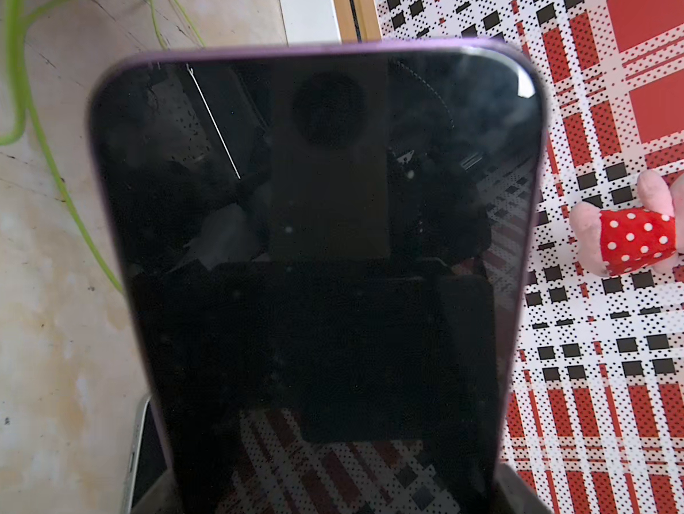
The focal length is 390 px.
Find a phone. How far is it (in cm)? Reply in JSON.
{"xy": [320, 181], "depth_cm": 6.4}
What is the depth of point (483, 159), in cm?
6.3
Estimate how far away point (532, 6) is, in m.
0.550
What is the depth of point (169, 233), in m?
0.067
